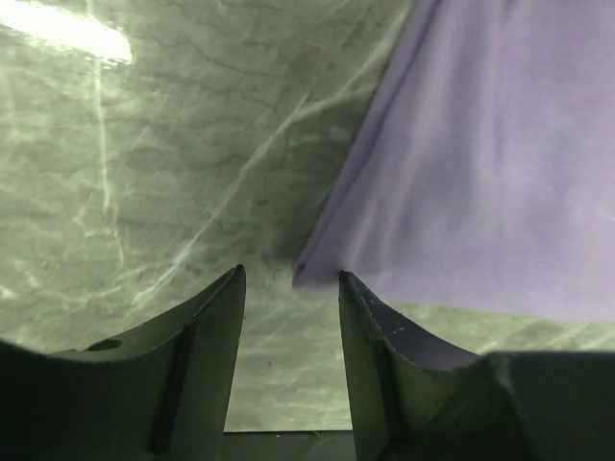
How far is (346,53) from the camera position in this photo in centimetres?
11.0

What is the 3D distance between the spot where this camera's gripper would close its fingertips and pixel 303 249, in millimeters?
14

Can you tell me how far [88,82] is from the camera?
10.3cm

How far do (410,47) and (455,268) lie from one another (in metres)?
0.104

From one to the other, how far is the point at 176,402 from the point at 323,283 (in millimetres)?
103

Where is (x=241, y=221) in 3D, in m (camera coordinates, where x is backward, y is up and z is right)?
(-0.142, 0.004, -0.024)

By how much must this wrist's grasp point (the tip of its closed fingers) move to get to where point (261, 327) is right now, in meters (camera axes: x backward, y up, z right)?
(-0.036, -0.029, -0.016)

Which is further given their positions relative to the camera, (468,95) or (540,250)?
(540,250)

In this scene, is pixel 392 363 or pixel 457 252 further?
pixel 457 252

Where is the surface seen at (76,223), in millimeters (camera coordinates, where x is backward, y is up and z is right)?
(-130, 3, -80)

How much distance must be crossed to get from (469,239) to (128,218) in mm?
142

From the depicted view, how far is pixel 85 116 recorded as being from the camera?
0.108m

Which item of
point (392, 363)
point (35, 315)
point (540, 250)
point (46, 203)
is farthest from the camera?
point (540, 250)

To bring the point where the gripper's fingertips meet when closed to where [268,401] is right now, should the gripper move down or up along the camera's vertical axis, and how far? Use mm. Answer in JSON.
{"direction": "down", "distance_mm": 88}

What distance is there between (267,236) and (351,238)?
0.034 meters

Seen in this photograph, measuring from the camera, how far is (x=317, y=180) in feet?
0.449

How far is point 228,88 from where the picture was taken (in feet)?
0.363

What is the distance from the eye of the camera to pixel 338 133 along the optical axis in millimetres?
127

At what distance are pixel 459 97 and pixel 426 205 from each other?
0.043 meters

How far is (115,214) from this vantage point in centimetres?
13.0

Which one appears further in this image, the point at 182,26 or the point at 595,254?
the point at 595,254

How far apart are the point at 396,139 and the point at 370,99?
0.019 m

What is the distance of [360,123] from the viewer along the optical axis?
0.126 metres

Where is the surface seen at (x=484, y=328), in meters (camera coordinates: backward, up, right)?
(-0.227, -0.058, 0.108)

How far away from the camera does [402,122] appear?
0.421 ft

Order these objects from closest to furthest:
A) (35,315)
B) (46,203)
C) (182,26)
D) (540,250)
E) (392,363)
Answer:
(392,363) < (182,26) < (46,203) < (35,315) < (540,250)

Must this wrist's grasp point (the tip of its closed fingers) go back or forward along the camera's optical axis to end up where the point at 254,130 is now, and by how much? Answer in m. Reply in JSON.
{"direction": "back", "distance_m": 0.029}
